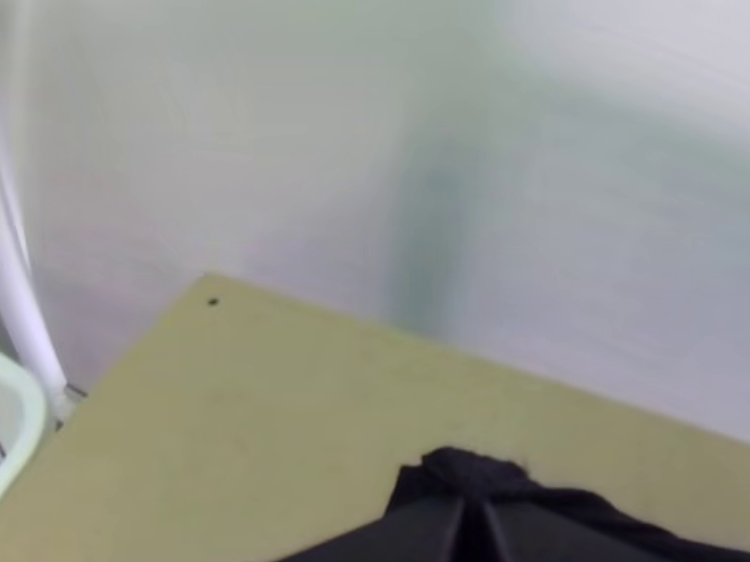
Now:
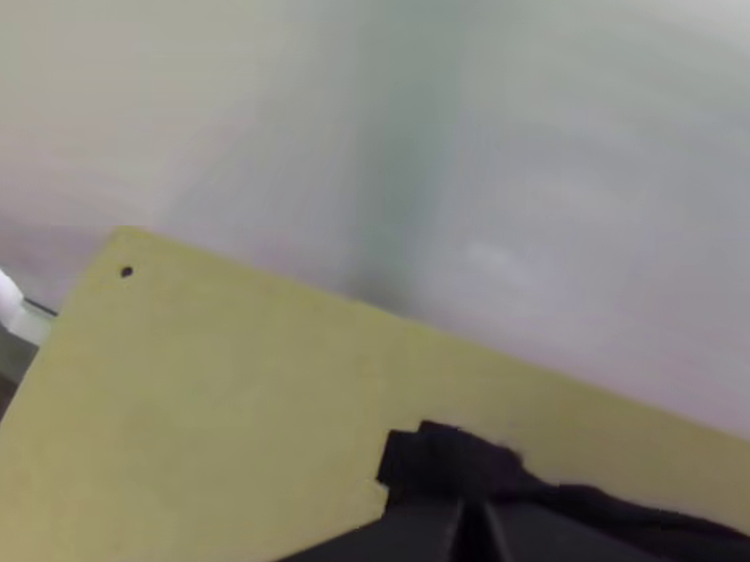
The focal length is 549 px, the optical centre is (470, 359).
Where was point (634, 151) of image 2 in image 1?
[609, 214]
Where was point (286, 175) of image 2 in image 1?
[342, 250]
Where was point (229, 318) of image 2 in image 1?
[299, 335]
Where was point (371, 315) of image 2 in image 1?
[412, 339]
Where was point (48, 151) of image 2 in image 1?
[134, 221]
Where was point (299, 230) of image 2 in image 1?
[347, 302]
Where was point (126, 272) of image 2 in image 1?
[212, 302]
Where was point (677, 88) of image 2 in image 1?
[634, 160]
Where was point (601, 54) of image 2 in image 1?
[578, 140]
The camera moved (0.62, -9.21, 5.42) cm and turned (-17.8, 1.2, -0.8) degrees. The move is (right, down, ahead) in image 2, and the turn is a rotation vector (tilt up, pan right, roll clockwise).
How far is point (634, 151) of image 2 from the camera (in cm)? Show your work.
Match in image 1: (609, 214)
Lens distortion: too large to triangulate
Depth ≈ 24.3 cm
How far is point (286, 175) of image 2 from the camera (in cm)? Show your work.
Match in image 1: (342, 250)
Lens distortion: too large to triangulate
Depth ≈ 30.0 cm
